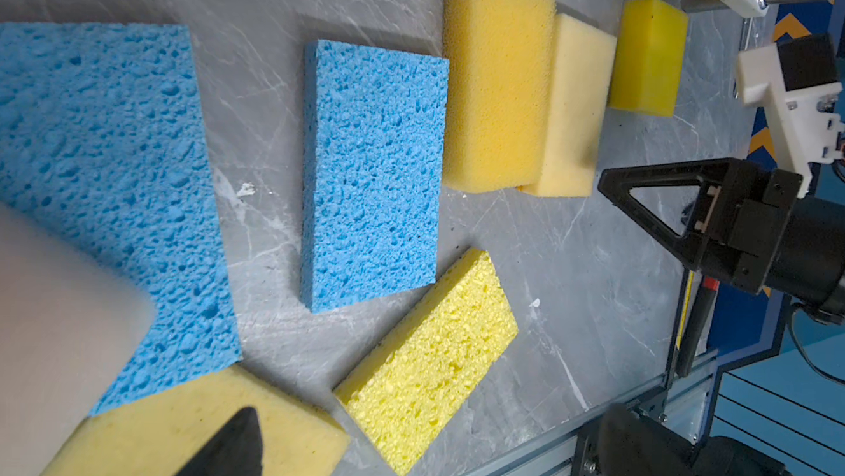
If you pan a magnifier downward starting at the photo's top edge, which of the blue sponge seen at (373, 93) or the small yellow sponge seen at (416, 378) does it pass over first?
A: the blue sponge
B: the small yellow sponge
A
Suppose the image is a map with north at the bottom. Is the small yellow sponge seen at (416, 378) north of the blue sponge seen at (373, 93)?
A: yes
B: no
A
